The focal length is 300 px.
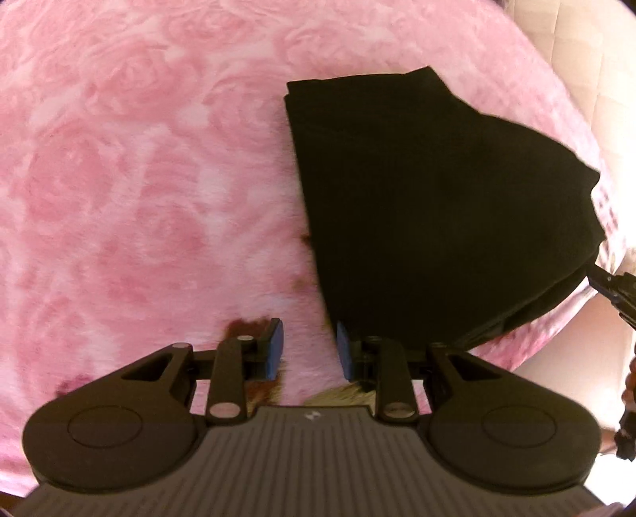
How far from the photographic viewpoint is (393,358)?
85mm

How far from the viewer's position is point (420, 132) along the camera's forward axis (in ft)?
0.75

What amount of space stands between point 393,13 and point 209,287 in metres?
0.45

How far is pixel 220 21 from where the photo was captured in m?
0.23

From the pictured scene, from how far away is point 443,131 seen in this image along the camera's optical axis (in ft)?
0.77

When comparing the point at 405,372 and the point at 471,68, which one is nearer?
the point at 405,372

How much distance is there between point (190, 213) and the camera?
174 millimetres

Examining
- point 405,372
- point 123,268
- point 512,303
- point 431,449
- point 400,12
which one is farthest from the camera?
point 400,12

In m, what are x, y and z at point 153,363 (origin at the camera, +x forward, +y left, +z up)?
(0.078, 0.049, -0.034)

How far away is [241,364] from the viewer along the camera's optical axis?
83mm

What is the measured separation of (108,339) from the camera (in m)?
0.14

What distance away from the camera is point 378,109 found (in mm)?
228

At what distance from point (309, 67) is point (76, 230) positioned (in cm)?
24.0

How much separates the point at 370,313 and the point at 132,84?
0.857 feet

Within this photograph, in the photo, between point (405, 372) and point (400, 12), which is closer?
point (405, 372)

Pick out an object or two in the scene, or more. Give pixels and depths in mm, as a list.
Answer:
- pink blanket [139,179]: 169 mm

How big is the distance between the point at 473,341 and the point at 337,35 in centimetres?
33.7

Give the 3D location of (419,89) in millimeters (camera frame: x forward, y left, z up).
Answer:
(245, -104, 160)
